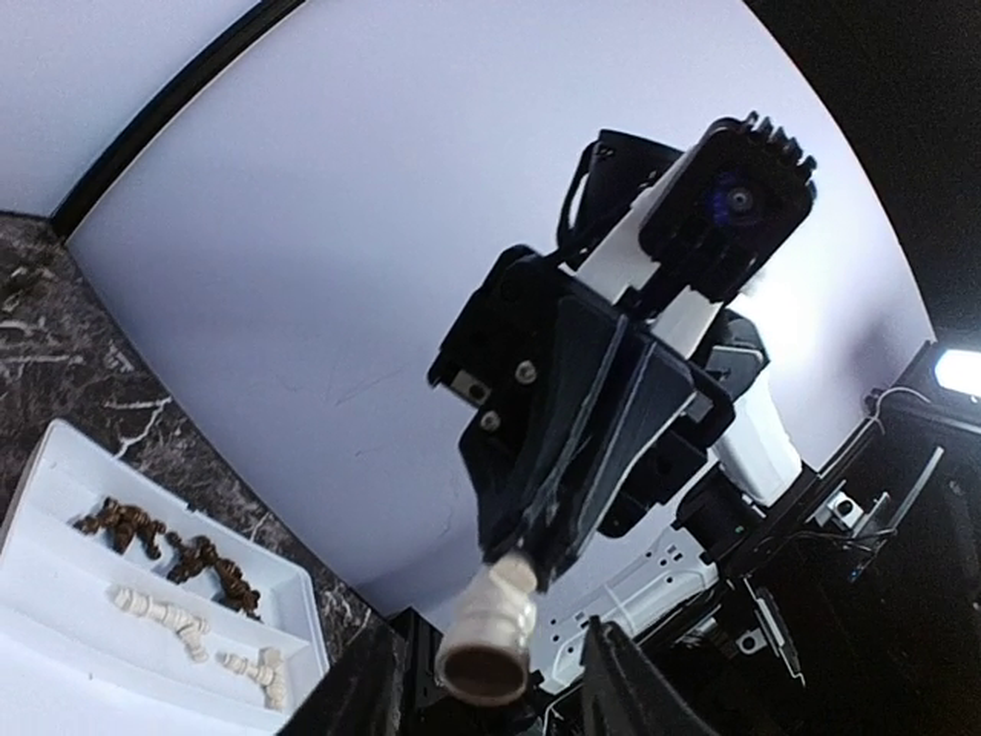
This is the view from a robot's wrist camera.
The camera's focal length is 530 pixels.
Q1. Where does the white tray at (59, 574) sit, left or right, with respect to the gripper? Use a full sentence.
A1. Relative to the gripper, the white tray at (59, 574) is on the left.

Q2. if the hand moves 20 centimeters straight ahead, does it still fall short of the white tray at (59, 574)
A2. nope

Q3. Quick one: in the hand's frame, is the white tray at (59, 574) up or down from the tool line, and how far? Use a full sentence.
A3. For the arm to point straight at the white tray at (59, 574), its up/down shift in the gripper's frame is 13.9 centimeters down.

